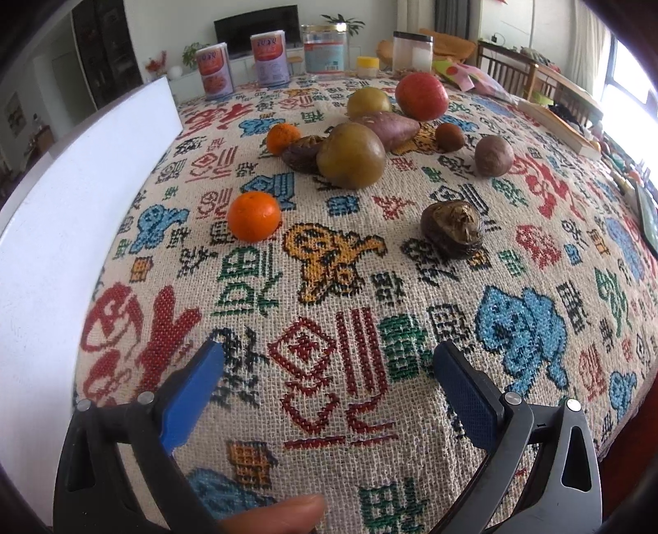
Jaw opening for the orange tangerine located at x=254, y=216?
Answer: About 1.3 inches
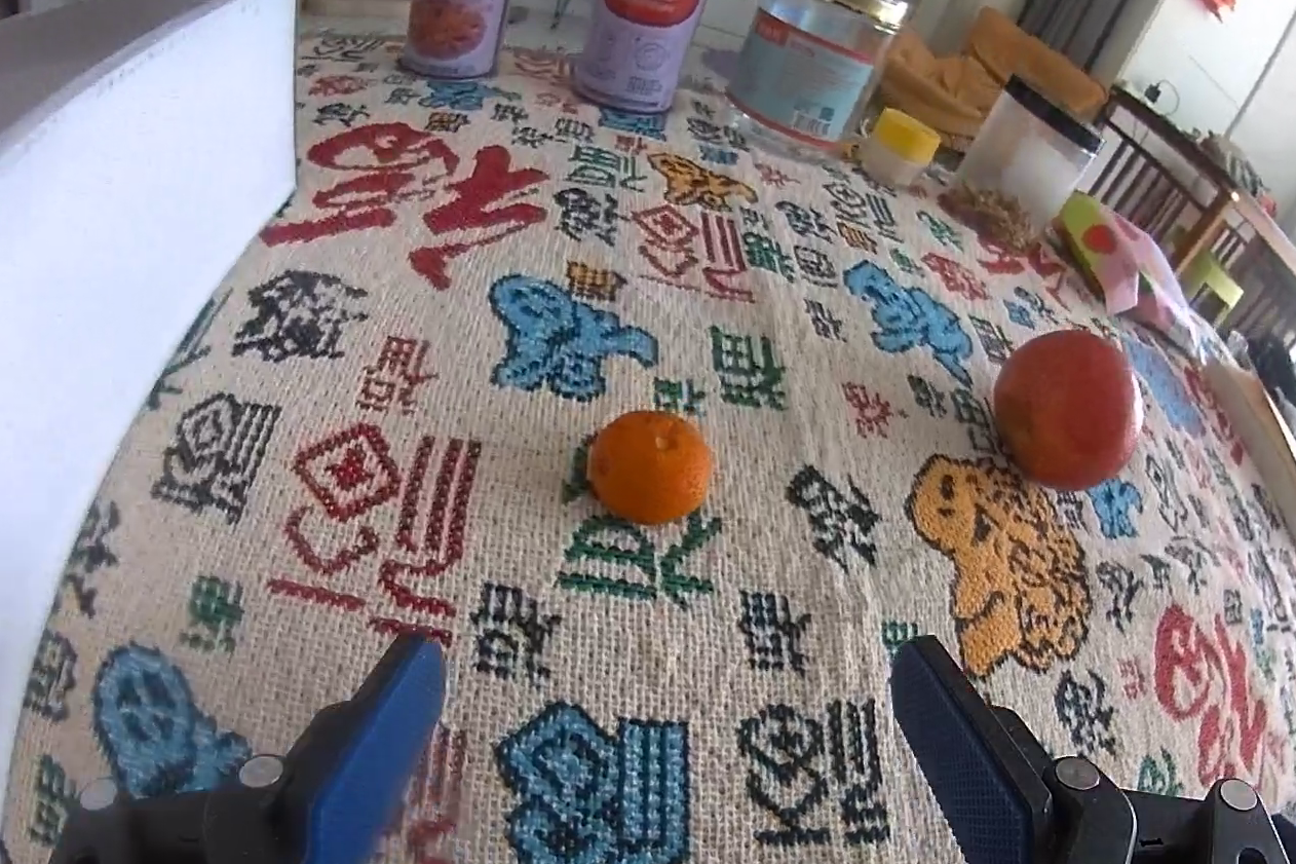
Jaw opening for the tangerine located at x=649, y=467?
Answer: About 1.3 inches
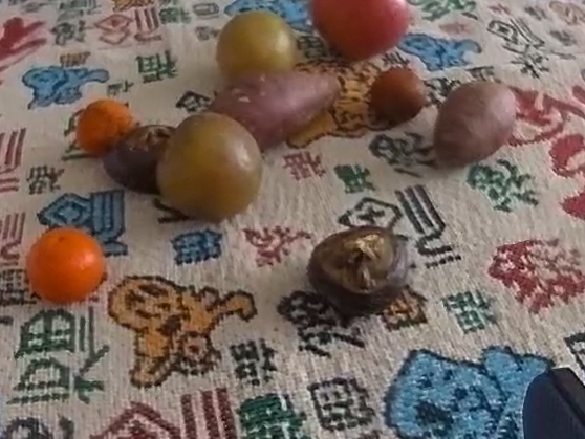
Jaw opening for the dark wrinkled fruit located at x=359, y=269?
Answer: About 1.6 inches
